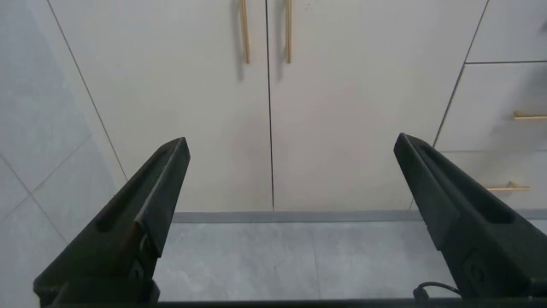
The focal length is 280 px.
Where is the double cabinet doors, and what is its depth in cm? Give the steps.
Position in the image: (343, 102)
Edge pixels: (96, 105), (446, 105)
Apparent span = 446 - 96 = 350 px
Actual span ≈ 79.9 cm
Depth = focal length · actual span / apparent span = 280 · 79.9 / 350 = 63.9 cm
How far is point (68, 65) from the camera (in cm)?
56.4
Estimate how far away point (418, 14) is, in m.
0.514
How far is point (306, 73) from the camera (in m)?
0.584
